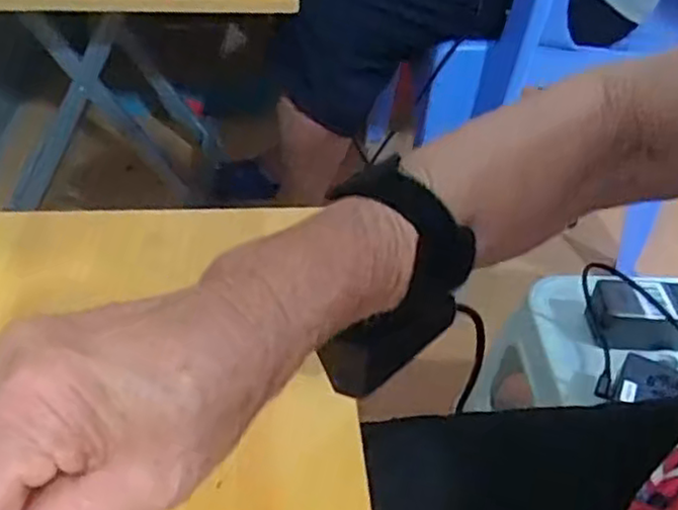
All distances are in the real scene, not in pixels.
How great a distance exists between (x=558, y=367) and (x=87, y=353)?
558 millimetres

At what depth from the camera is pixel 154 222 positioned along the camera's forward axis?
0.444m

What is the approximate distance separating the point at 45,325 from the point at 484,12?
708 millimetres

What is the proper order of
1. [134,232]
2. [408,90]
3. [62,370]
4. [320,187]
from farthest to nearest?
[320,187], [408,90], [134,232], [62,370]

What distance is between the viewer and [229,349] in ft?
0.711

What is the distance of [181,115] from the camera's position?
3.961 feet

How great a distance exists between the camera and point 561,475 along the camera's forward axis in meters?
0.464

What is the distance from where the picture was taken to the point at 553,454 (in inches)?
18.35

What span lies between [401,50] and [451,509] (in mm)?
567

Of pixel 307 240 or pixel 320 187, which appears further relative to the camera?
pixel 320 187

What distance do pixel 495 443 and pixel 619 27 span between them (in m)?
0.584

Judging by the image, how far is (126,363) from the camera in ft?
0.647

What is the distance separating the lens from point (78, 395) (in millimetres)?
186

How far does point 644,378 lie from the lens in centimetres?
60.5

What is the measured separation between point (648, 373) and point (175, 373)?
0.519 m

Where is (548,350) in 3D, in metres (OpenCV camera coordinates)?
(0.205, 0.093, 0.682)

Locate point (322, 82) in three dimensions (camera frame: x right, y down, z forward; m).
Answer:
(-0.022, -0.228, 0.905)

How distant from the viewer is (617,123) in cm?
30.0

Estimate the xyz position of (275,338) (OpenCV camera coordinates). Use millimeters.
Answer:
(-21, 27, 228)

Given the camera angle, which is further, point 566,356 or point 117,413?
point 566,356

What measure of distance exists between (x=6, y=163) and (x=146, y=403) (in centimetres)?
121.4

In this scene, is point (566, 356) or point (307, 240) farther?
point (566, 356)

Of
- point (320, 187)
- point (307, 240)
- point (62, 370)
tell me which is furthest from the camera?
point (320, 187)
